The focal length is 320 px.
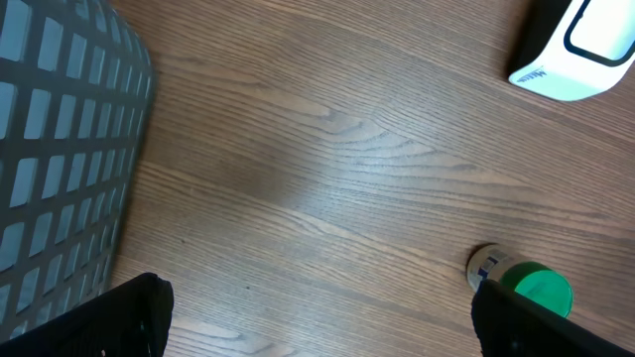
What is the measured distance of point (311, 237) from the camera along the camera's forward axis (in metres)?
0.375

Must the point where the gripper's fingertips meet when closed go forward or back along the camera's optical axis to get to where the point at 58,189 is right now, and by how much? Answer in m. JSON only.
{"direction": "forward", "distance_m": 0.102}

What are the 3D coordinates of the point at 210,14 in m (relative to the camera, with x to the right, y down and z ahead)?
(-0.115, -0.175, 0.339)

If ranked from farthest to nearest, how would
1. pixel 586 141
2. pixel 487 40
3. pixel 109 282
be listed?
1. pixel 586 141
2. pixel 487 40
3. pixel 109 282

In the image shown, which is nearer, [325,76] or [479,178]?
[325,76]

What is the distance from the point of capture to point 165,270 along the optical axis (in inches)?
14.36

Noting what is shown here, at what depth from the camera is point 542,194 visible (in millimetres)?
393

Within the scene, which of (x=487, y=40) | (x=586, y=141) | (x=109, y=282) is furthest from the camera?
(x=586, y=141)

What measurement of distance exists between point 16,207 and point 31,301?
75 millimetres

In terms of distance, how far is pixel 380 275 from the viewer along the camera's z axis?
0.387 meters

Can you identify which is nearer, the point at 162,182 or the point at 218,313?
the point at 162,182

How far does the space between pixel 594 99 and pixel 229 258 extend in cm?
47.5

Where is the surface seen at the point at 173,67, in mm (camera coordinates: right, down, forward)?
(-156, -119, 342)

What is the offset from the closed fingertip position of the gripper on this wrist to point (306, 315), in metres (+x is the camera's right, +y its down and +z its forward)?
(-0.015, 0.131, 0.290)

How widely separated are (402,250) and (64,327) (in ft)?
1.186

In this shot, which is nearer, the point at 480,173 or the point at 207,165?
the point at 207,165

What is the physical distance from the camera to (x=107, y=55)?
0.707 ft

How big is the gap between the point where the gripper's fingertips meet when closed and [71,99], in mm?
189

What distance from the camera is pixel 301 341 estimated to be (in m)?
0.389

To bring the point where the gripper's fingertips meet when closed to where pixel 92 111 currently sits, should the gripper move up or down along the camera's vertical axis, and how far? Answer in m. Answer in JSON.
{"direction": "up", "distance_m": 0.079}

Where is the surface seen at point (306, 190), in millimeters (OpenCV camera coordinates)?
(-15, 13, 368)

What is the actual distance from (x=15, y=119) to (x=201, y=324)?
0.302 m

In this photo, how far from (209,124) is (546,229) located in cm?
42.4

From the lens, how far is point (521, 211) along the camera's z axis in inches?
15.50

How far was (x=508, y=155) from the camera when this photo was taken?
0.384 m

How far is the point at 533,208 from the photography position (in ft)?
1.294

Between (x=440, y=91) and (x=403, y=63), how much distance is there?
2.10 inches
